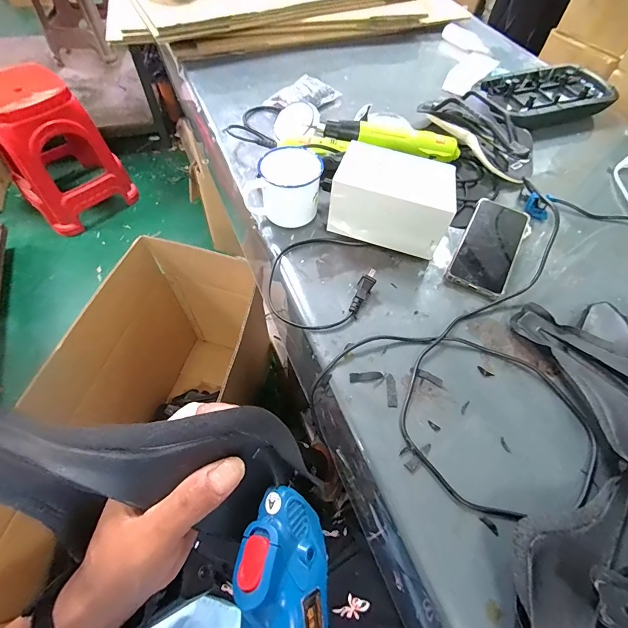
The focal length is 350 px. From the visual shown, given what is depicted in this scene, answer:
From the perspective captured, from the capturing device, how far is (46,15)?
1890mm

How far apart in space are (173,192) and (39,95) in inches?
22.79

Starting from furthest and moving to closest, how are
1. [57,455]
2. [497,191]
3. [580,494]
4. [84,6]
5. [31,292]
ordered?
[84,6], [31,292], [497,191], [580,494], [57,455]

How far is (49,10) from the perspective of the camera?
1.886 meters

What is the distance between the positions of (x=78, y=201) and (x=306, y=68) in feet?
3.914

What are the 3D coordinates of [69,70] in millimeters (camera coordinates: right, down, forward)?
(-1349, -1346, 1954)

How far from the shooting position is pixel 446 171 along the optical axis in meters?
0.474

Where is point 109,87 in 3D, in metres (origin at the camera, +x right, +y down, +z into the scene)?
(-1.095, -1.208, 1.891)

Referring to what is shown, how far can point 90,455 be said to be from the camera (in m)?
0.177

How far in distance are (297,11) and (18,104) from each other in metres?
1.105

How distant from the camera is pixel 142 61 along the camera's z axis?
5.511ft

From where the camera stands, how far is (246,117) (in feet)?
2.187

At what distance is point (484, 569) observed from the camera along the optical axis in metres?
0.321

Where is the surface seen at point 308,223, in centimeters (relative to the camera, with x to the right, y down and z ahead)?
(-0.9, -13.9, 54.5)

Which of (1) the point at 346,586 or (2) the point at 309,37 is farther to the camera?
(2) the point at 309,37

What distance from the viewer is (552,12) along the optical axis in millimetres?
1630

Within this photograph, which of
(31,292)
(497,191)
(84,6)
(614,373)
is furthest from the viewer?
(84,6)

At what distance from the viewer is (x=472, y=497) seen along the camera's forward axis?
1.139ft

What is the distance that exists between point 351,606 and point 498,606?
0.176 metres

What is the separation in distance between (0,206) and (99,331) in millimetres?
1400

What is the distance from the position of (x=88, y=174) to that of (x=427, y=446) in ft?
6.750

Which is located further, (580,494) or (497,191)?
(497,191)

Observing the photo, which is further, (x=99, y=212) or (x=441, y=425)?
(x=99, y=212)
